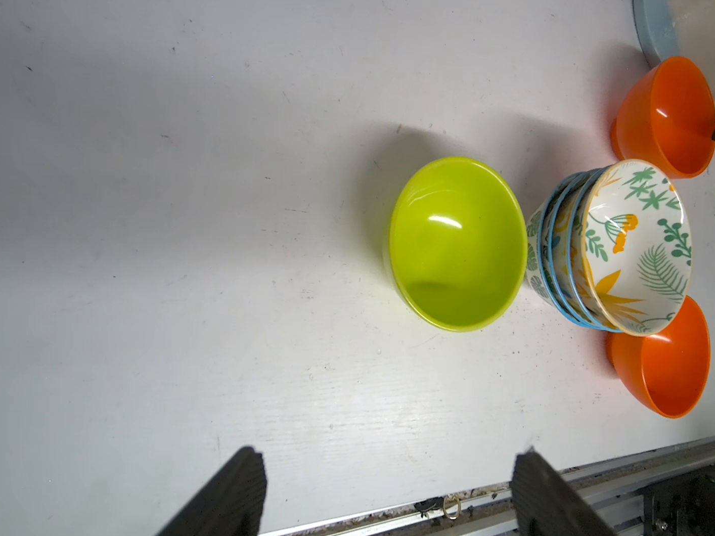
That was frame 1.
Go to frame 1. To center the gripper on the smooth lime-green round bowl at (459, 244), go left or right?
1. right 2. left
1. right
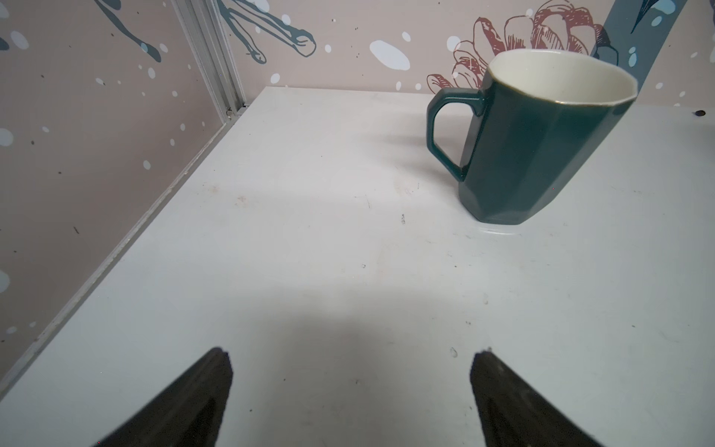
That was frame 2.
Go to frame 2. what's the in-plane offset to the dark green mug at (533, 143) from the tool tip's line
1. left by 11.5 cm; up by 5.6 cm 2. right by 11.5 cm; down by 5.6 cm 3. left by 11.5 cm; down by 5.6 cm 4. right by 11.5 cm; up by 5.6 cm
4. right by 11.5 cm; up by 5.6 cm
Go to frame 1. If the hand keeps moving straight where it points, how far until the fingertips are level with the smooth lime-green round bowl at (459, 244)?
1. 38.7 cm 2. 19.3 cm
2. 19.3 cm
